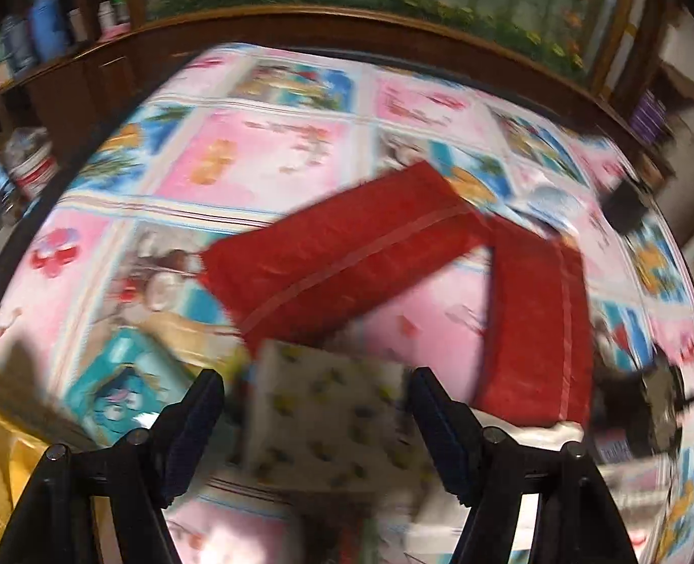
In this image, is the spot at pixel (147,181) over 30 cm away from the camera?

No.

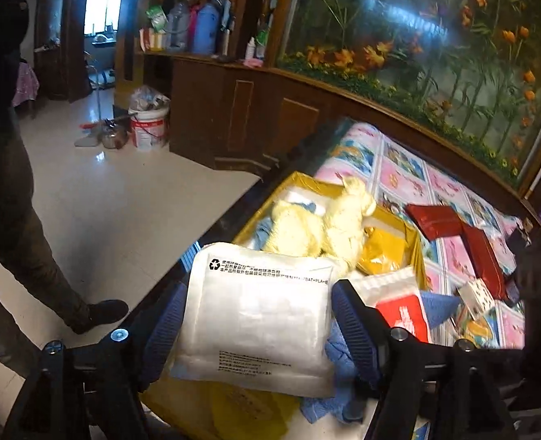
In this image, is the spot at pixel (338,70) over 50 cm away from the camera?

Yes.

